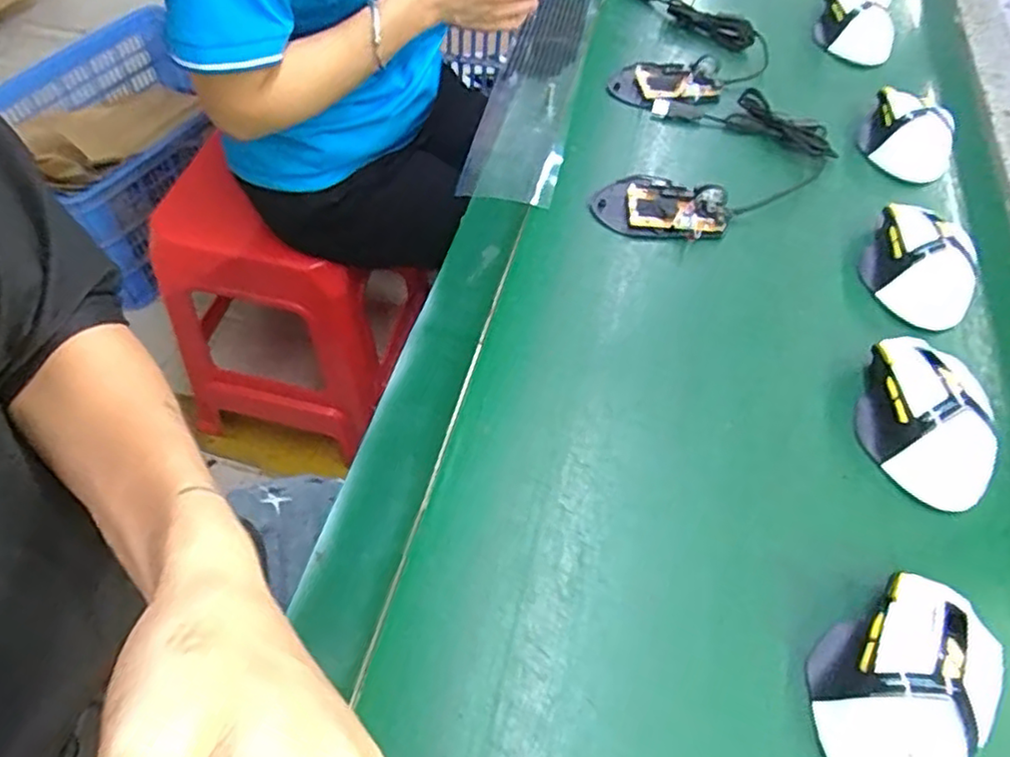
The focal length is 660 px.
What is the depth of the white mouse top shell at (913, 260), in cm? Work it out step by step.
Endpoints: (865, 249), (975, 296)
Real span ~ 9.3 cm
Span in pixels = sqrt((975 - 865)**2 + (296 - 249)**2) = 120 px
Distance = focal length * real span / span in pixels = 660 * 9.3 / 120 = 51.2 cm
